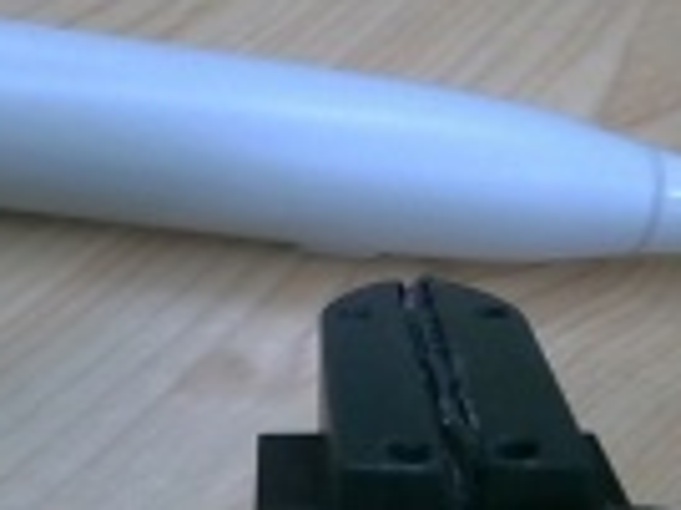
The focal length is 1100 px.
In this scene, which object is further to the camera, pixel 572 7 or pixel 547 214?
pixel 572 7

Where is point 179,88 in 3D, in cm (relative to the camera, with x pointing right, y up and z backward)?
(-2.1, 2.2, -14.4)

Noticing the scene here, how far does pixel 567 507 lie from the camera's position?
76mm

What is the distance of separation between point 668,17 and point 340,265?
0.081m

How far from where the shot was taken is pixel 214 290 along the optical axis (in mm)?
153

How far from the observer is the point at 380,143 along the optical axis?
0.489 ft

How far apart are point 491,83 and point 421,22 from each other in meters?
0.016

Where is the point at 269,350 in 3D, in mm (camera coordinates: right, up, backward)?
(-10, -13, -151)

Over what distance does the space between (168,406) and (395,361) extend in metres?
0.061

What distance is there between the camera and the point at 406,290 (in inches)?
4.21

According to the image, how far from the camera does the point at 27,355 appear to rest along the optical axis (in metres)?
0.143

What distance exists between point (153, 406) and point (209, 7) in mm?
68

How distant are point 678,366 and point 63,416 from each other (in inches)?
3.52

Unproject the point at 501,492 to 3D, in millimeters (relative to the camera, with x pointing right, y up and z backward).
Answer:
(11, -17, -76)

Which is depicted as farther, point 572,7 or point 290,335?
point 572,7

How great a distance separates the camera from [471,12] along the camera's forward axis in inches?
7.39

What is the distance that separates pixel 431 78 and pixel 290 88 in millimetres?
38

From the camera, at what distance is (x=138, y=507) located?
0.450ft

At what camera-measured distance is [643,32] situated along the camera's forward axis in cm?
19.4

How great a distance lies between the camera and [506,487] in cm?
7.6
